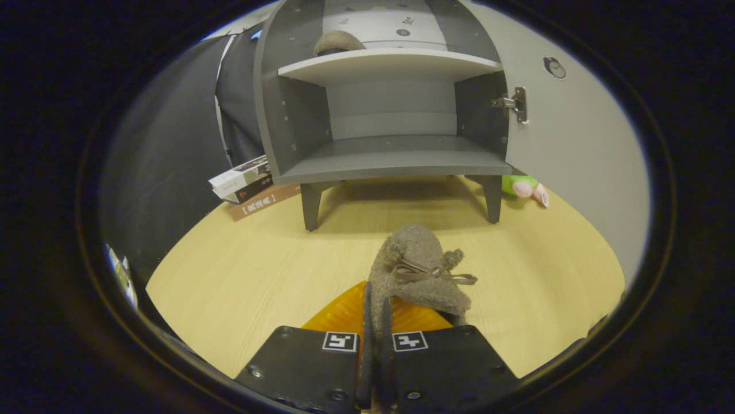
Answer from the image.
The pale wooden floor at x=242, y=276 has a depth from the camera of 9.5 inches.
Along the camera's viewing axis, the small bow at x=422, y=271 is 5.0 inches out.
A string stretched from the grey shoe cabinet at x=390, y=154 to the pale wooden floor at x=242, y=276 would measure 13.1 inches.
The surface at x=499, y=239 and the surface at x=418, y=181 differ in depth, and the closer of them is the surface at x=499, y=239.
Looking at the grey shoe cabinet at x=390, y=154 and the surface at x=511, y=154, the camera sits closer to the surface at x=511, y=154.
